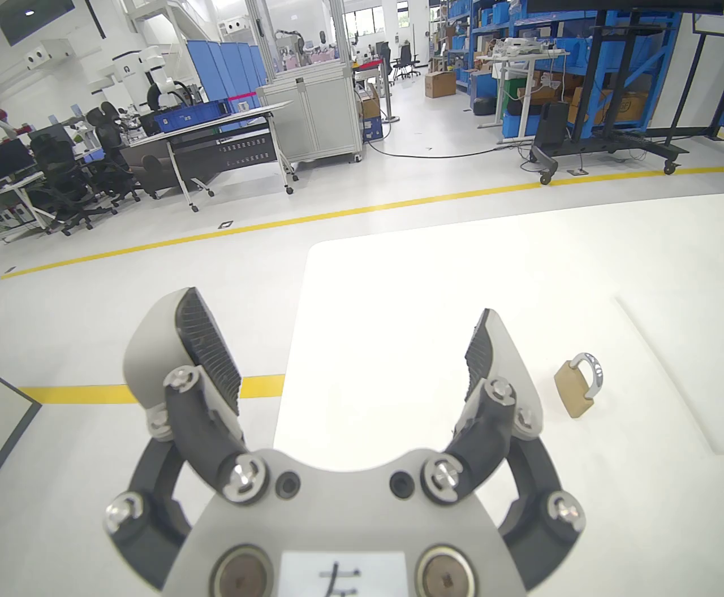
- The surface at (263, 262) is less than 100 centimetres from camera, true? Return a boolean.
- False
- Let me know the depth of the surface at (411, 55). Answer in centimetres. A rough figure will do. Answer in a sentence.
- The surface at (411, 55) lies at roughly 622 centimetres from the camera.
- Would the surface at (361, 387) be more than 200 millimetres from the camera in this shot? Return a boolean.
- True
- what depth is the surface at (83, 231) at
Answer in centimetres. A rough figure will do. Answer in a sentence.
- Relative to the camera, the surface at (83, 231) sits at a depth of 312 centimetres.
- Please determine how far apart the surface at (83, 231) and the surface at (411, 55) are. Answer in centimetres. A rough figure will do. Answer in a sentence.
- The direct distance between the surface at (83, 231) and the surface at (411, 55) works out to 760 centimetres.
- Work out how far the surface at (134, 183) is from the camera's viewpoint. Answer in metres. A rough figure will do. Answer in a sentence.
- The camera sees the surface at (134, 183) at a depth of 3.81 metres.
